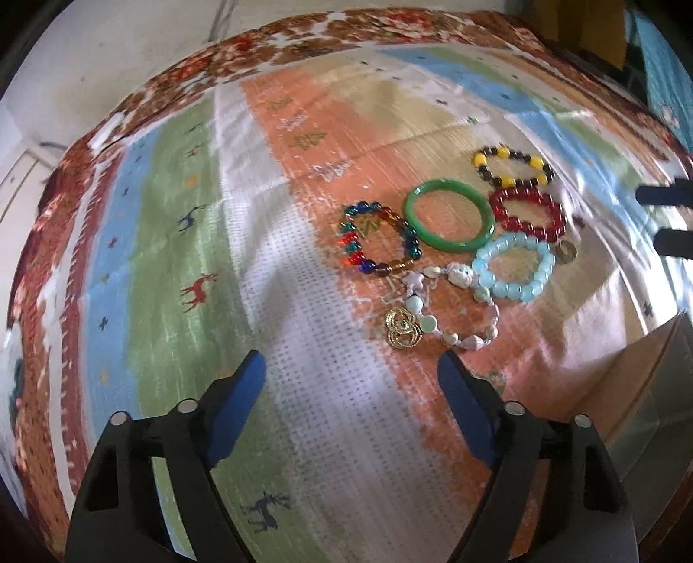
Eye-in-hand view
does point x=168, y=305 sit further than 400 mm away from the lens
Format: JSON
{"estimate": false}
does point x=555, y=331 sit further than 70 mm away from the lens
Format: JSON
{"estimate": true}
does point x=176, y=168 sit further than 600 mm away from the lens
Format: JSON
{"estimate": false}
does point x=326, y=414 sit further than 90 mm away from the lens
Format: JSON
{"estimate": true}
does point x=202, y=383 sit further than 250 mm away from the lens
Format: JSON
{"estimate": false}
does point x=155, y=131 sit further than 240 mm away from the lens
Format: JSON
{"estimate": true}
